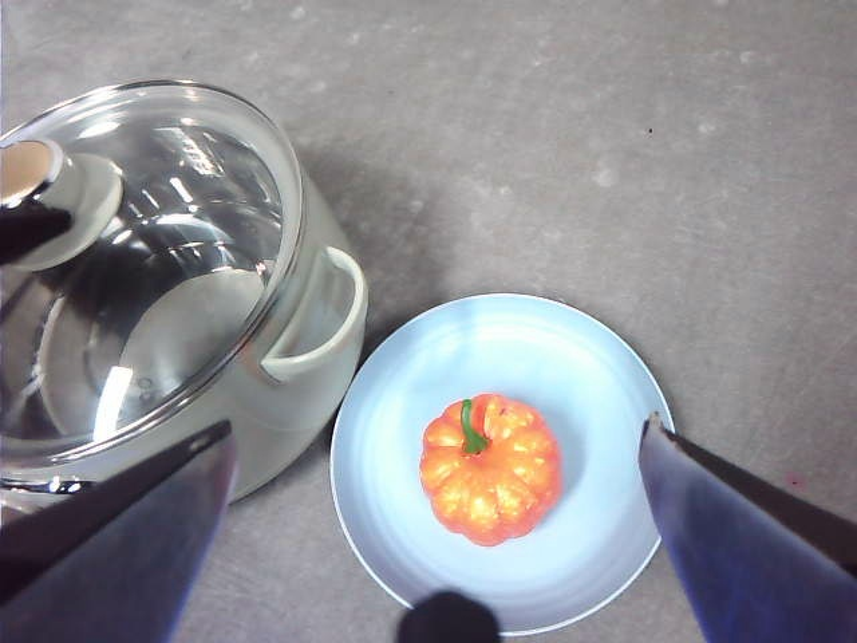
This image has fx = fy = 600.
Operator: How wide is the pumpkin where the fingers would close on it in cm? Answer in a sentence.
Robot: Measured across, the pumpkin comes to 7.5 centimeters.
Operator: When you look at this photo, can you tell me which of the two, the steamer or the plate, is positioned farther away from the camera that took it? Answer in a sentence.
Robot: Comparing the plate and the steamer, the more distant object is the plate.
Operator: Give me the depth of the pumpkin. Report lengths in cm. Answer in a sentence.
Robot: From where the picture was taken, the pumpkin is about 31.5 centimeters away.
